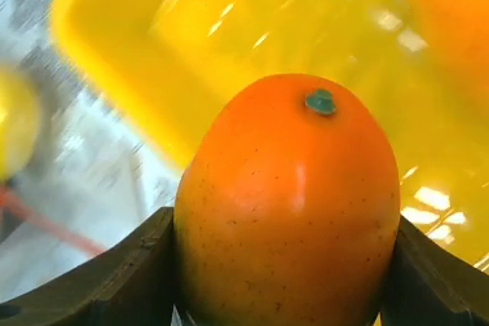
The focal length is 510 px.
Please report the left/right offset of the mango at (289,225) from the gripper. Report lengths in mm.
2 mm right

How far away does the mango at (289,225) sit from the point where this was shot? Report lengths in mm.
~98 mm

